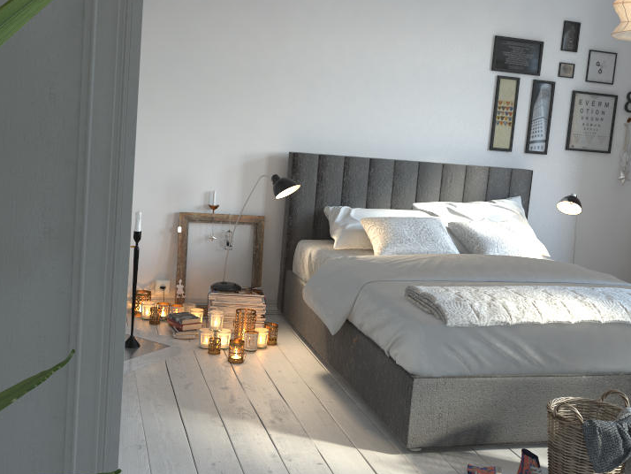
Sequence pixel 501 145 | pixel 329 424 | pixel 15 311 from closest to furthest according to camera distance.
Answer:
pixel 15 311
pixel 329 424
pixel 501 145

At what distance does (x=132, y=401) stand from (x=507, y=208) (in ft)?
9.03

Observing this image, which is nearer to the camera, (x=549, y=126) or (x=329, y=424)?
(x=329, y=424)

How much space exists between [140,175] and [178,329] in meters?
0.99

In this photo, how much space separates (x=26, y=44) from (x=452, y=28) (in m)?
4.44

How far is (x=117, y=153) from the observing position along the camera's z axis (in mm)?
1045

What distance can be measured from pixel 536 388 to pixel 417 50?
267 centimetres

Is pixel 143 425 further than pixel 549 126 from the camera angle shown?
No

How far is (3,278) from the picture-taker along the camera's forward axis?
3.40 ft

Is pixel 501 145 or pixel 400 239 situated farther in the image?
pixel 501 145

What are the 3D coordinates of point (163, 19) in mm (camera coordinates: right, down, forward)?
(-896, -1276, 4606)

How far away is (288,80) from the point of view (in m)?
4.87

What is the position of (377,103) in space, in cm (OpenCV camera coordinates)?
(40, -86, 505)

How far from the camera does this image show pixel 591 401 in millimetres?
2952

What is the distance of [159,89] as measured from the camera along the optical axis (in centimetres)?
467

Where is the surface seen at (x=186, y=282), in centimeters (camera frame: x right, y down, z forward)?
(-80, 28, 490)

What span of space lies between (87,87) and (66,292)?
0.90 ft

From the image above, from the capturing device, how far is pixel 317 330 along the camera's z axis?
13.7ft

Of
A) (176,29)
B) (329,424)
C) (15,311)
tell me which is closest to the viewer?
(15,311)

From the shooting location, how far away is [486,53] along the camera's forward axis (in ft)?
17.0

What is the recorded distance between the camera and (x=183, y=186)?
4798mm

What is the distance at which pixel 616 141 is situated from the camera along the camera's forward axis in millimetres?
5578

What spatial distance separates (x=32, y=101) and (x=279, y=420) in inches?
97.4
